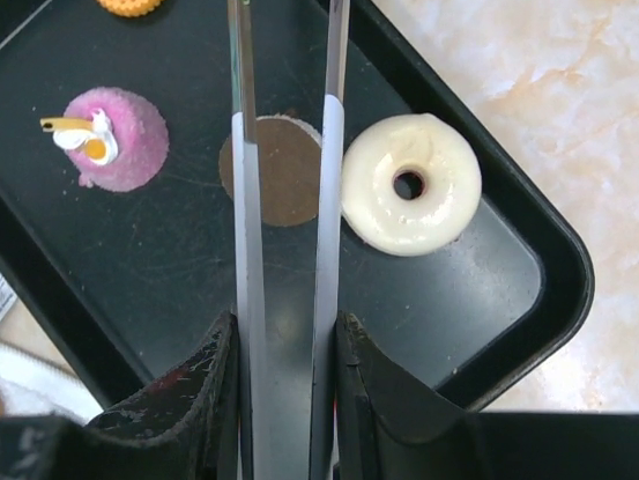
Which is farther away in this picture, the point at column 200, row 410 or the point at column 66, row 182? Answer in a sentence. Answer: The point at column 66, row 182 is the more distant one.
